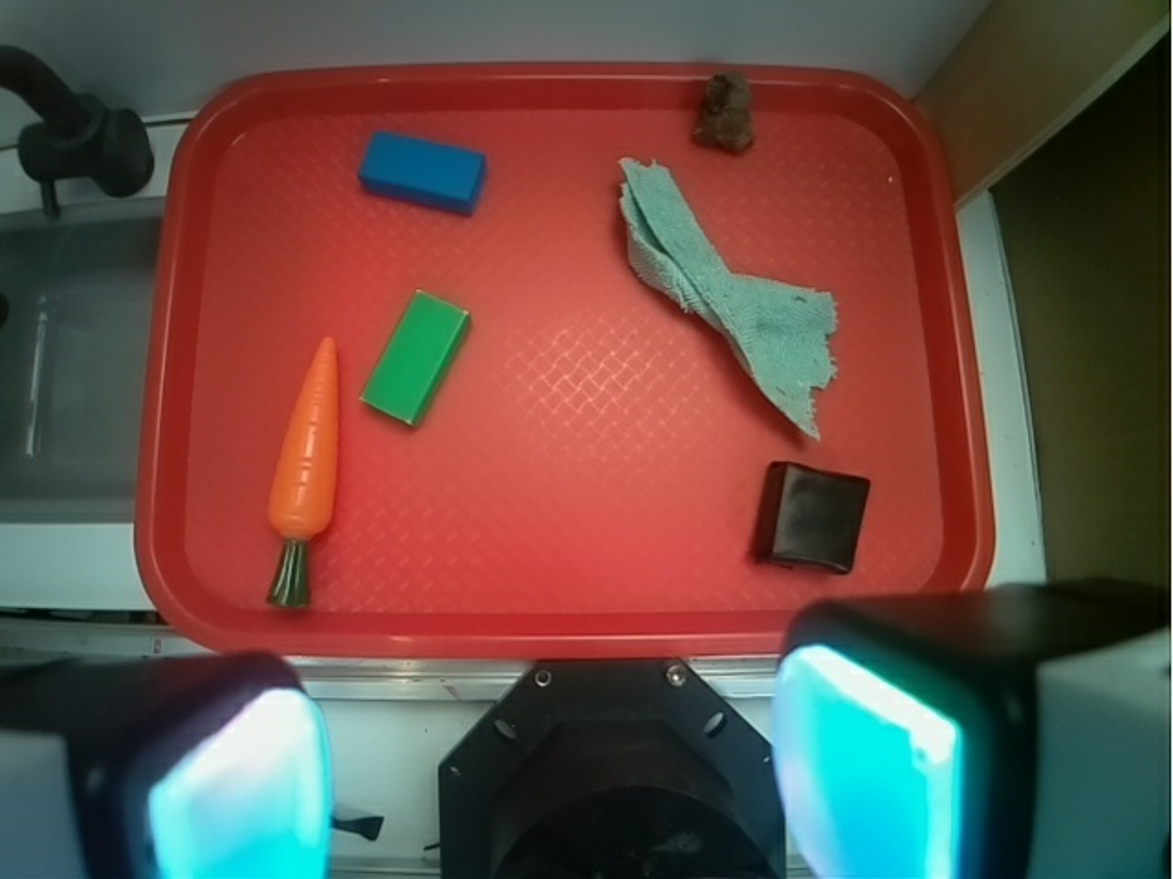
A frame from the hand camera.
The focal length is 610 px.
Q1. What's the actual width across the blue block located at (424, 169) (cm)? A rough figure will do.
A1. Best guess: 4cm.

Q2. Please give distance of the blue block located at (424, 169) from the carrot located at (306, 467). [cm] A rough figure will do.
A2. Best guess: 17cm.

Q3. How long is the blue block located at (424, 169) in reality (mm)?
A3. I make the blue block located at (424, 169) about 66mm.

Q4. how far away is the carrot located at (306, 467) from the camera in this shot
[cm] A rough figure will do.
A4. Close to 29cm.

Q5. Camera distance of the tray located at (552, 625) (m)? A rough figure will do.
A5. 0.30m from the camera.

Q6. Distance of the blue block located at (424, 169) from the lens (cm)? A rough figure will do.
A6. That's 32cm.

